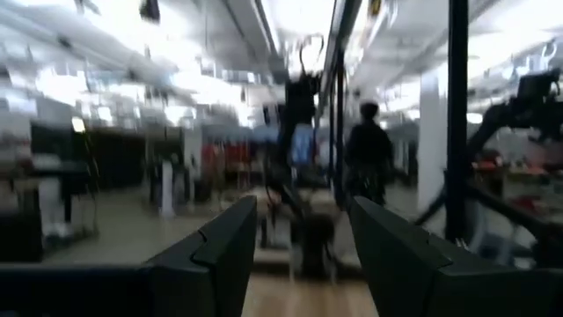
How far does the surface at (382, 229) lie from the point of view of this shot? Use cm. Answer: About 8.2 centimeters from the camera.
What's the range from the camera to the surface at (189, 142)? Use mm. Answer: The depth is 5289 millimeters.
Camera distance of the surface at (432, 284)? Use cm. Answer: Maybe 6.1 centimeters.
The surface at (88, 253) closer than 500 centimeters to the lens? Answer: yes
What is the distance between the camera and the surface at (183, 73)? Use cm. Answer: The surface at (183, 73) sits about 509.9 centimeters away.
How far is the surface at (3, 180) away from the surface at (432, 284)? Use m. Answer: Around 4.371 meters.
